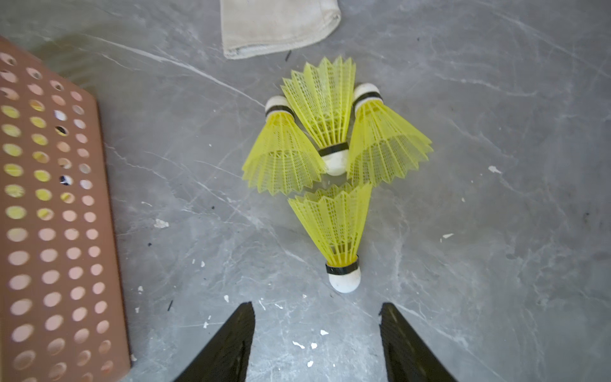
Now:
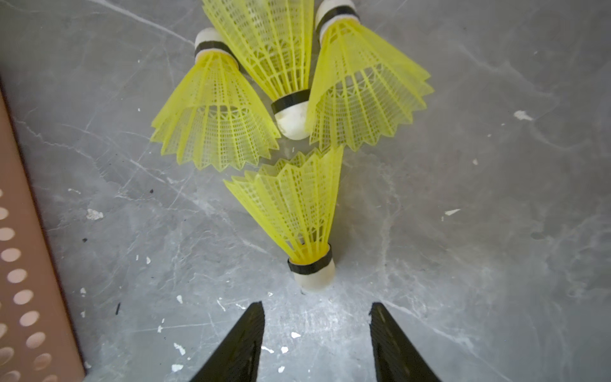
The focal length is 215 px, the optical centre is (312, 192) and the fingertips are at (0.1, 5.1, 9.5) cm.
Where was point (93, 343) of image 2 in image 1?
[142, 337]
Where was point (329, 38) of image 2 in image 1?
[364, 111]
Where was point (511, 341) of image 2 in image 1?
[497, 341]
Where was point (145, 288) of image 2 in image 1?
[197, 287]
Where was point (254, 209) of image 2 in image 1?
[305, 223]
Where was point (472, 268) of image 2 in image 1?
[464, 280]
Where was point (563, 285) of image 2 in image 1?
[532, 296]
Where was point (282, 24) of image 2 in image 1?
[336, 102]
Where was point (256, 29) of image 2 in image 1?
[320, 104]
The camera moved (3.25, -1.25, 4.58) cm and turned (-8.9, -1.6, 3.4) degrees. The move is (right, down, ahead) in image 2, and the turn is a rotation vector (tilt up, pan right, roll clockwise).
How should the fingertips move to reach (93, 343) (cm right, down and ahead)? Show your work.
Match in image 1: (142, 337)
Lens distortion: small
Corrected for the turn = (142, 337) rotated by (8.9, 1.6, -3.4) degrees = (173, 299)
Parallax in x = 173 − 93 = 80 px
Pixels from centre = 173 − 312 = -139 px
Depth = (focal length × move right − pixels from centre × move ahead) / parallax = (215 × 3.25 − (-139) × 4.58) / 80 = (698.75 − (-636.62)) / 80 = 1335.37 / 80 = 16.7 cm
Right of the camera ≈ -17.1 cm
Down from the camera ≈ 10.9 cm
From the fingertips = (right, down, depth) − fingertips = (-17.1, 10.9, 16.7) − (0.1, 5.1, 9.5) = (-17.2, 5.8, 7.2) cm
Between the fingers? no
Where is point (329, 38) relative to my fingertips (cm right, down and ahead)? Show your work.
Match in image 1: (364, 111)
Lens distortion: small
Corrected for the turn = (364, 111) rotated by (8.9, 1.6, -3.4) degrees = (368, 66)
Parallax in x = 368 − 329 = 39 px
Pixels from centre = 368 − 312 = 56 px
Depth = (focal length × move right − pixels from centre × move ahead) / parallax = (215 × 3.25 − 56 × 4.58) / 39 = (698.75 − 256.48) / 39 = 442.27 / 39 = 11.3 cm
Right of the camera ≈ 0.9 cm
Down from the camera ≈ -7.6 cm
From the fingertips = (right, down, depth) − fingertips = (0.9, -7.6, 11.3) − (0.1, 5.1, 9.5) = (0.8, -12.7, 1.8) cm
Between the fingers? no
